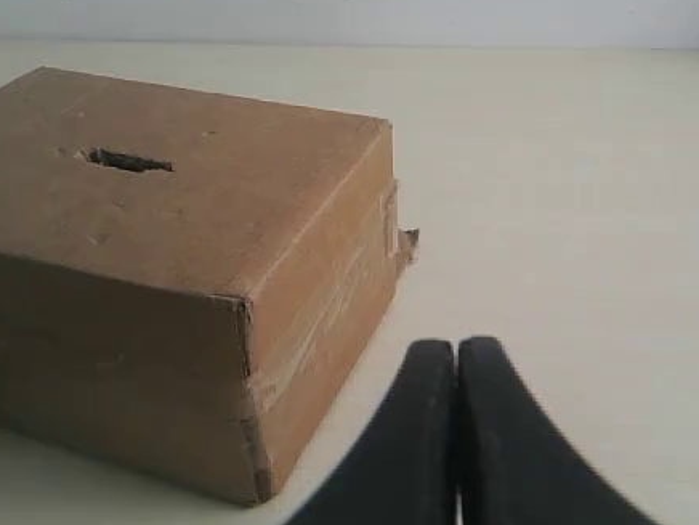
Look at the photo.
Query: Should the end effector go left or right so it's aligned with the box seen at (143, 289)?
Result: Left
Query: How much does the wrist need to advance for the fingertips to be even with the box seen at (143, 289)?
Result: 13.5 cm
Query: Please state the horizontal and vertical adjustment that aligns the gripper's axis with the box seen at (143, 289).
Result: 10.0 cm to the left and 5.3 cm down
